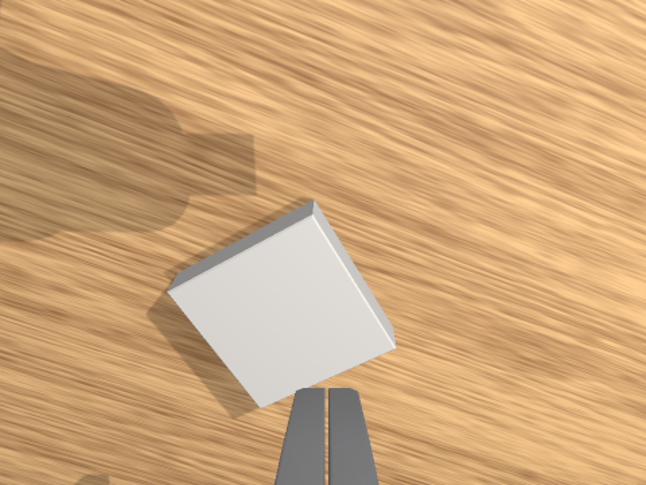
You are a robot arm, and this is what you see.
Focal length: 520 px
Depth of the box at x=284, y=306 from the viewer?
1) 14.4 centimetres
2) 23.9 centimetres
2

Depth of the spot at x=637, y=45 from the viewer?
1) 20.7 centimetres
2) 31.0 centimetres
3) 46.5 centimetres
1

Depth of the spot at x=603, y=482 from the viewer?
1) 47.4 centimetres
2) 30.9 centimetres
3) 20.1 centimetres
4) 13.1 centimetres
2

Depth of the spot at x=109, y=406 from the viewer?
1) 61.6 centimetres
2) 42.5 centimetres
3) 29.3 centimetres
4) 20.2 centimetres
3

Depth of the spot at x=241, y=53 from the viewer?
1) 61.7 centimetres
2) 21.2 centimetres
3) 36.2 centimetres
2

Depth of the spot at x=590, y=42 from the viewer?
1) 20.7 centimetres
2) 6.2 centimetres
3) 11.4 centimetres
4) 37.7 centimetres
1

